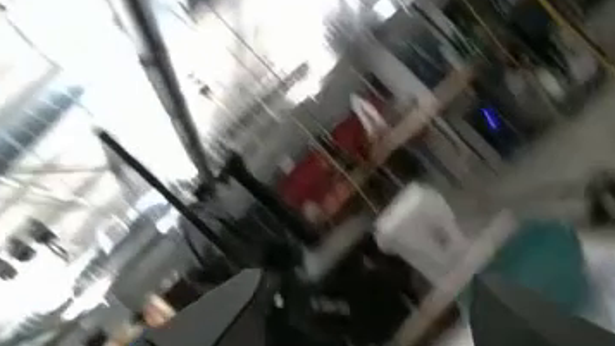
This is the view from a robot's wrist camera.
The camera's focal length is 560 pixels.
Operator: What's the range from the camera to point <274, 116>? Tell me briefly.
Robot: The range from the camera to point <274, 116> is 4250 mm.
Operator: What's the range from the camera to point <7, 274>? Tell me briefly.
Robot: The range from the camera to point <7, 274> is 3964 mm.
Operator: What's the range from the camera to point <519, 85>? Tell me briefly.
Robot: The range from the camera to point <519, 85> is 4162 mm.
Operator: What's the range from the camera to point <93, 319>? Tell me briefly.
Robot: The range from the camera to point <93, 319> is 4059 mm.
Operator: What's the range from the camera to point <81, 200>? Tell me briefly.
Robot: The range from the camera to point <81, 200> is 4129 mm.
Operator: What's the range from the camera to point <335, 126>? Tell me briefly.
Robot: The range from the camera to point <335, 126> is 4275 mm.
